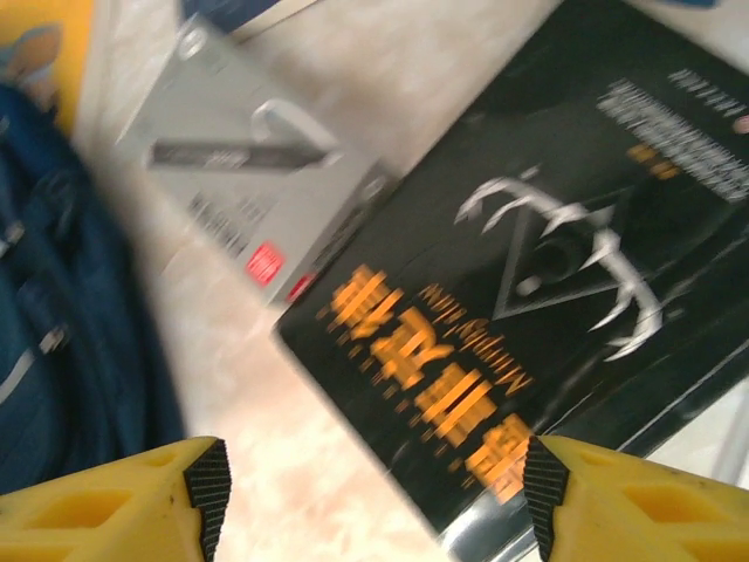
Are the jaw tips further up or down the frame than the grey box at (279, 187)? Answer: Down
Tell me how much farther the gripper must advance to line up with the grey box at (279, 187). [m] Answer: 0.146 m
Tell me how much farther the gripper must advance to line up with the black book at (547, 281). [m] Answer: 0.097 m
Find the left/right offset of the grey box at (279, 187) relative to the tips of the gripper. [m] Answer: Left 0.045 m
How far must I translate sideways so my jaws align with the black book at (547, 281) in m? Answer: Right 0.068 m
